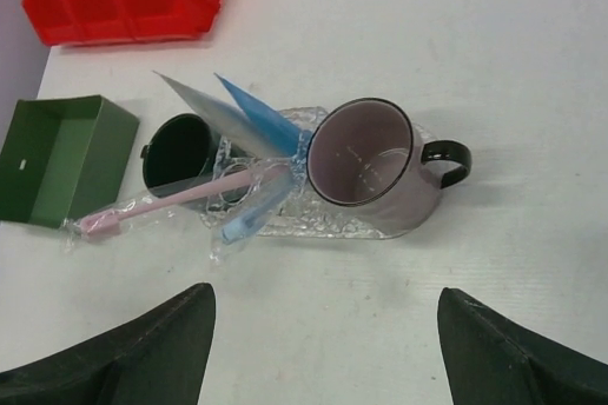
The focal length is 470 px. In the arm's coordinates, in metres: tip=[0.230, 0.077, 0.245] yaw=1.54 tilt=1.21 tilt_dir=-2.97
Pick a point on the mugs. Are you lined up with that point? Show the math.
Mugs: pixel (365, 168)
Where the gripper would land if lowered vertically: (478, 344)
Offset right in the image ≈ -0.085 m
Offset up in the image ≈ 0.158 m
Image right, in the arm's axes = (cos(yaw), sin(yaw)) = (cos(1.54), sin(1.54)) = (0.031, 1.000)
Image up, in the arm's axes = (-sin(yaw), cos(yaw)) = (-1.000, 0.031)
Move = offset right × image right + offset up × image up = -0.085 × (0.031, 1.000) + 0.158 × (-1.000, 0.031) = (-0.161, -0.080) m
Target = tip + move = (0.230, 0.077) + (-0.161, -0.080) = (0.069, -0.003) m
Length of the move = √((-0.161)² + (-0.080)²) = 0.180 m
Lined up (within 0.02 m)? 0.180 ≥ 0.02, so no
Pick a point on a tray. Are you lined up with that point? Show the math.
Tray: pixel (312, 231)
Where the gripper would land if lowered vertically: (478, 344)
Offset right in the image ≈ -0.150 m
Offset up in the image ≈ 0.111 m
Image right, in the arm's axes = (cos(yaw), sin(yaw)) = (cos(1.54), sin(1.54)) = (0.031, 1.000)
Image up, in the arm's axes = (-sin(yaw), cos(yaw)) = (-1.000, 0.031)
Move = offset right × image right + offset up × image up = -0.150 × (0.031, 1.000) + 0.111 × (-1.000, 0.031) = (-0.116, -0.147) m
Target = tip + move = (0.230, 0.077) + (-0.116, -0.147) = (0.114, -0.070) m
Length of the move = √((-0.116)² + (-0.147)²) = 0.187 m
Lined up (within 0.02 m)? 0.187 ≥ 0.02, so no
